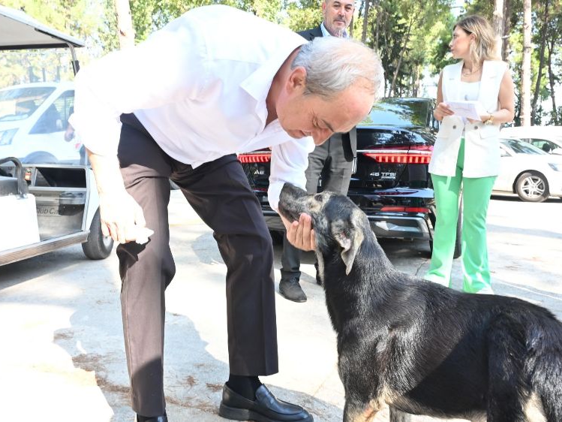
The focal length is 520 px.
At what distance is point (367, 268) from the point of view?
247cm

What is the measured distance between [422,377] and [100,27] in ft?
118

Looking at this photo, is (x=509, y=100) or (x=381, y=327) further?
(x=509, y=100)

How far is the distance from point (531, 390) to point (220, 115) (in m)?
1.58

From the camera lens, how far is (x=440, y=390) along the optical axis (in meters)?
2.19

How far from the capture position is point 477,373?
6.93 ft

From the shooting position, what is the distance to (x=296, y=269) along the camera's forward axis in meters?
4.80

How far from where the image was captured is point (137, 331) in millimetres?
2356

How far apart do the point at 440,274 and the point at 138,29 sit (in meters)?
31.5

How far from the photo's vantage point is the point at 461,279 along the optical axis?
5398 mm

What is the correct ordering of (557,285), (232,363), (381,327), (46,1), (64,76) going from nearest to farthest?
(381,327) → (232,363) → (557,285) → (64,76) → (46,1)

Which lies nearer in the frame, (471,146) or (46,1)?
(471,146)

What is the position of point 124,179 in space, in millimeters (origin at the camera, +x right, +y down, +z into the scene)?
(-702, -139, 2290)

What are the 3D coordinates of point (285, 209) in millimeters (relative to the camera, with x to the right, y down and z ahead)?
(23, -10, 2772)

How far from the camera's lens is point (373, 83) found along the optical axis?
1.96 metres

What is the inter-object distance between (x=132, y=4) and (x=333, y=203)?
105 ft

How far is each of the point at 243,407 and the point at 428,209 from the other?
344cm

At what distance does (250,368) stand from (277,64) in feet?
5.10

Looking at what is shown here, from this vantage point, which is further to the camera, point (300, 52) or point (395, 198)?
point (395, 198)

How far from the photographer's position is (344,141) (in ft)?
15.9

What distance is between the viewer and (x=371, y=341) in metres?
2.31

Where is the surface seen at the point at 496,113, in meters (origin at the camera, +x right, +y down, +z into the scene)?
(1.80, -0.82, 4.43)

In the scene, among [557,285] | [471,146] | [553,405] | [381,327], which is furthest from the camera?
[557,285]
